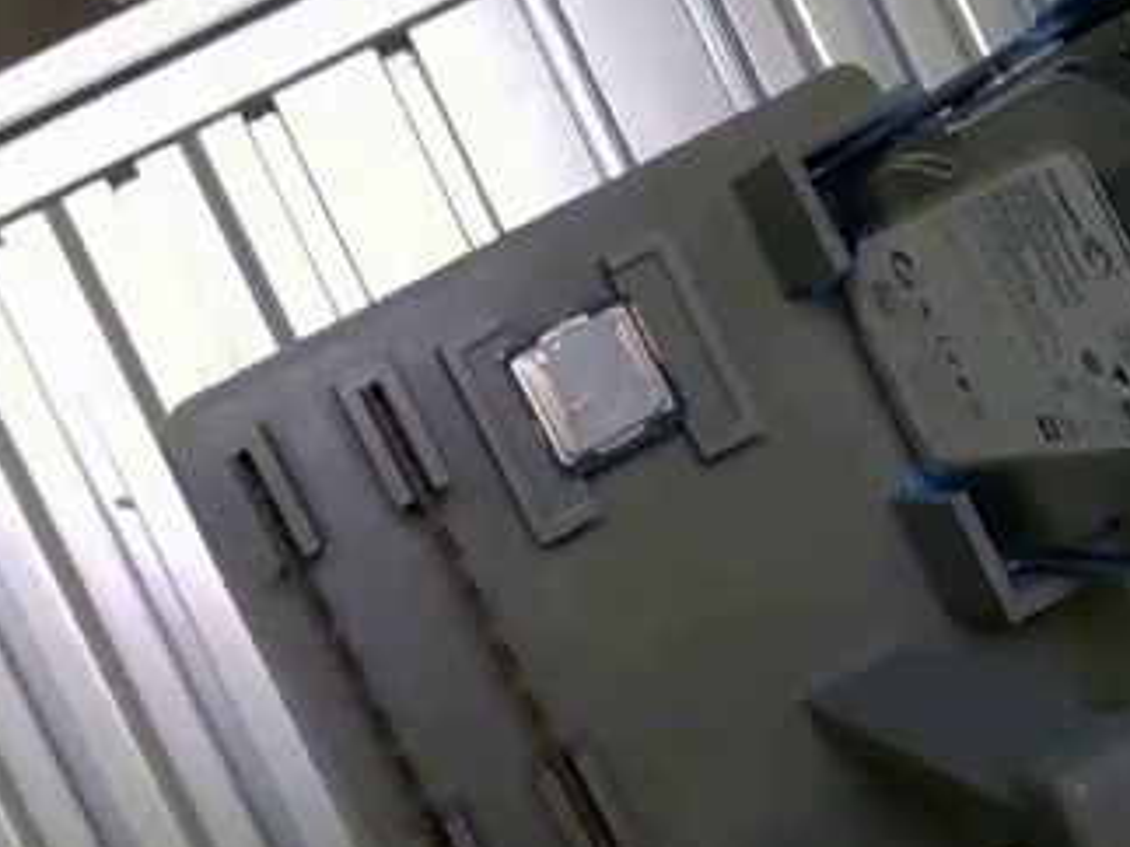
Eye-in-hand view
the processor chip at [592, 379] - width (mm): 33
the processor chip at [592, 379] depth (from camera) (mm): 348
